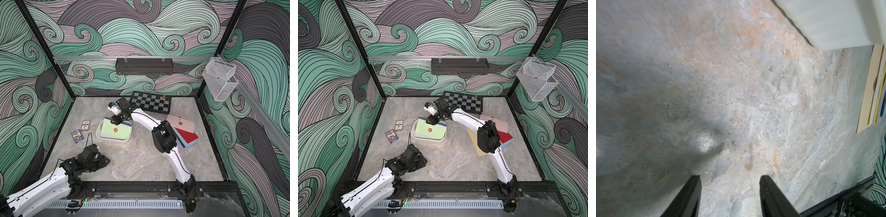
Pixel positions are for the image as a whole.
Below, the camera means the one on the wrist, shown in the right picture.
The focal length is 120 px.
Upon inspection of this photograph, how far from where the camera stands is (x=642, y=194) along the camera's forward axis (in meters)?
0.08

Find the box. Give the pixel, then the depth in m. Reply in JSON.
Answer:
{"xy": [832, 21], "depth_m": 0.113}

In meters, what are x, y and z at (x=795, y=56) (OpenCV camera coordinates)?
(0.062, -0.056, 0.149)

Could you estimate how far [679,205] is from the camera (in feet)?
0.20

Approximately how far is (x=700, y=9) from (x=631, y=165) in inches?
4.24

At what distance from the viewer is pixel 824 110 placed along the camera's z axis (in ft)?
0.70

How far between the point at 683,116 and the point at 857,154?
18.14 inches

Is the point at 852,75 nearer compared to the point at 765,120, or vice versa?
the point at 765,120

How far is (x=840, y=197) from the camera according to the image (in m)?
0.34

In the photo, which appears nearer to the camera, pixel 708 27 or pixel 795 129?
pixel 708 27

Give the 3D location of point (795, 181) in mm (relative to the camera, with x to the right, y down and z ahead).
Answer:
(82, 105, 197)

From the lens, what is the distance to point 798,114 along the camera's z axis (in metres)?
0.17

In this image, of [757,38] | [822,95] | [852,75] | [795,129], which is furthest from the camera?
[852,75]

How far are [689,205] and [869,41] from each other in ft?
0.61

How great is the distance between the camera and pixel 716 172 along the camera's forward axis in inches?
4.36

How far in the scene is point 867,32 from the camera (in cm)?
11.1

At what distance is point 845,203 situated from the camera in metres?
0.34

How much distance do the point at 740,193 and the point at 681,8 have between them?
161 mm
